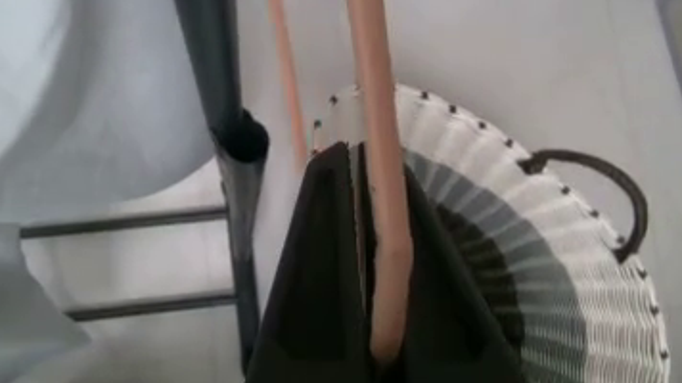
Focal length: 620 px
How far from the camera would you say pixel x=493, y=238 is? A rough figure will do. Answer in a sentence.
From the viewpoint of this photo, pixel x=493, y=238 is 93 centimetres away.
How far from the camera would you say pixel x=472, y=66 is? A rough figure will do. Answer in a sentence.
From the viewpoint of this photo, pixel x=472, y=66 is 121 centimetres away.
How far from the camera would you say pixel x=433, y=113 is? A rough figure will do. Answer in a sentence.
From the viewpoint of this photo, pixel x=433, y=113 is 70 centimetres away.
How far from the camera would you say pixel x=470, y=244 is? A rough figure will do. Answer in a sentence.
From the viewpoint of this photo, pixel x=470, y=244 is 96 centimetres away.
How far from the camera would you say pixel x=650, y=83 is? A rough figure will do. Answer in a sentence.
From the viewpoint of this photo, pixel x=650, y=83 is 125 centimetres away.
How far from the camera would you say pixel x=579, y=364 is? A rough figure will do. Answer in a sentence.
From the viewpoint of this photo, pixel x=579, y=364 is 79 centimetres away.
